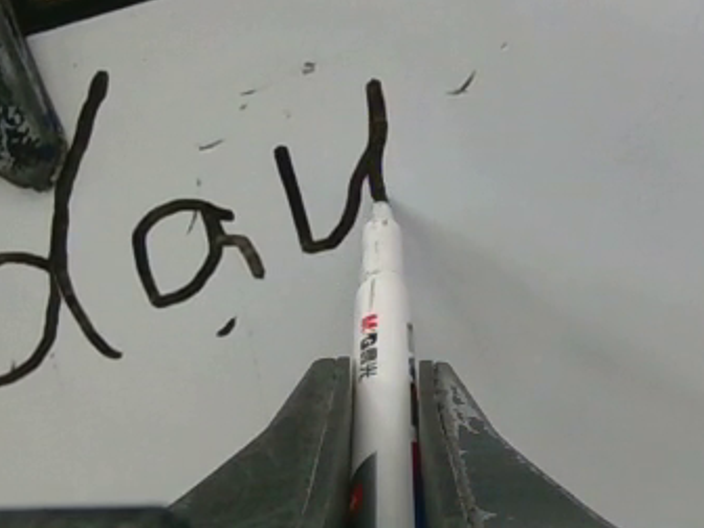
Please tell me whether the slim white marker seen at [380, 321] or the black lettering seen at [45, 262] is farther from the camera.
black lettering
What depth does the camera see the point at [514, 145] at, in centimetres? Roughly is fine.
18
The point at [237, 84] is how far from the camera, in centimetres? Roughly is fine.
18
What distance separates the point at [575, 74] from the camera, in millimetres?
173
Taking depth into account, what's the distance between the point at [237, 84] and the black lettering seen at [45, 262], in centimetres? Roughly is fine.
6
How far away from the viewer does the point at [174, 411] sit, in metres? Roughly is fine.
0.20
